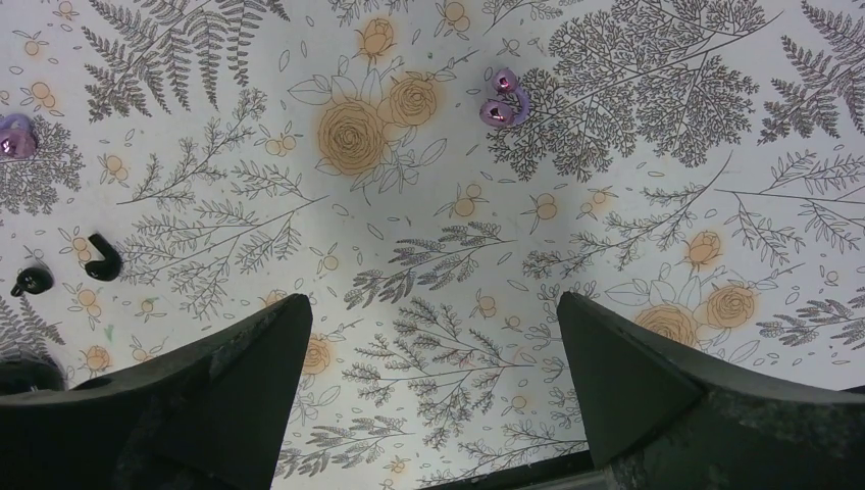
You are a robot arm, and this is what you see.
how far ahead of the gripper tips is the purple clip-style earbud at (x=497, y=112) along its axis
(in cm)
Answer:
12.5 cm
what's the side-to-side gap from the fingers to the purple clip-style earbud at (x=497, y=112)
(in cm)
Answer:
3.3 cm right
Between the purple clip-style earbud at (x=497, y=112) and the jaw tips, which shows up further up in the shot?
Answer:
the purple clip-style earbud at (x=497, y=112)
